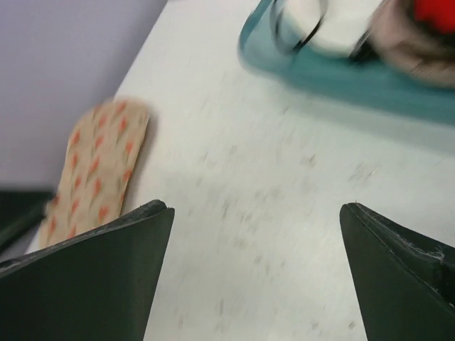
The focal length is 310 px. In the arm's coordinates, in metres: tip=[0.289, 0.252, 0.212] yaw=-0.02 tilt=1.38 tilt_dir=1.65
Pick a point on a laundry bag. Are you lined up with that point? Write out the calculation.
Laundry bag: at (368, 84)
Going straight down, the gripper lands at: (353, 271)
Gap right in the image ≈ 0.053 m
Gap up in the image ≈ 0.205 m
Image right, in the arm's axes = (cos(yaw), sin(yaw)) = (cos(-0.02), sin(-0.02)) = (1.000, -0.020)
Image up, in the arm's axes = (-sin(yaw), cos(yaw)) = (0.020, 1.000)
Move = gap right · image right + gap up · image up = 0.053 · (1.000, -0.020) + 0.205 · (0.020, 1.000) = (0.057, 0.204) m
New position = tip + move = (0.289, 0.252) + (0.057, 0.204) = (0.346, 0.456) m
Distance to move = √(0.057² + 0.204²) = 0.212 m
Lined up (within 0.02 m)? 0.212 ≥ 0.02, so no
